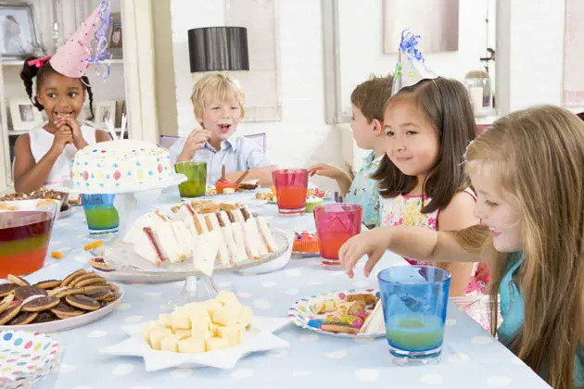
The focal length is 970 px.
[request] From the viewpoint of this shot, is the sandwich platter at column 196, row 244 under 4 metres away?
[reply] Yes.
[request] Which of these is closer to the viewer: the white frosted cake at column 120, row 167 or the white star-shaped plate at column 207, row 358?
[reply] The white star-shaped plate.
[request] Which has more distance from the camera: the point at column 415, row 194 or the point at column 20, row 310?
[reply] The point at column 415, row 194.
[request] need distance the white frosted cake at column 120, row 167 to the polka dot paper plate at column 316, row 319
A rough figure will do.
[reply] 0.8 metres.
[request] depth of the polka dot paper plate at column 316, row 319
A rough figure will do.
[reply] 1.5 metres.
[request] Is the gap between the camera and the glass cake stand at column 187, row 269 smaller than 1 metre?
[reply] No.
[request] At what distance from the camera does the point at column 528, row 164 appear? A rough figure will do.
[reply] 1.5 metres.
